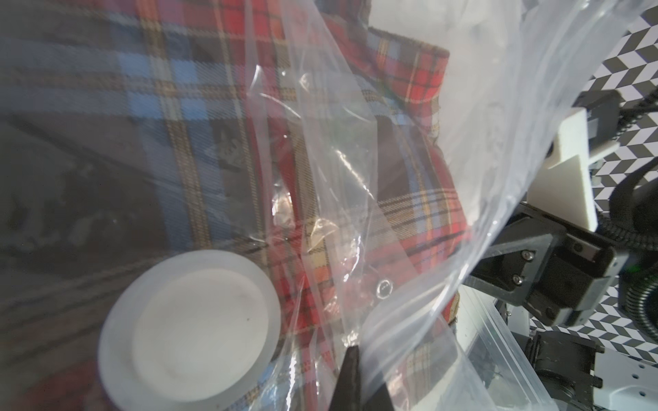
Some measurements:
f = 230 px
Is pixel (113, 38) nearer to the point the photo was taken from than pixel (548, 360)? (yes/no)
yes
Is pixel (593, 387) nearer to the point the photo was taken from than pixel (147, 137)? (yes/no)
no
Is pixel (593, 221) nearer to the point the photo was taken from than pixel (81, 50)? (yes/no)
no
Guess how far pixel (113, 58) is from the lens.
8.4 centimetres
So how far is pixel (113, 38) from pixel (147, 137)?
3.3 centimetres
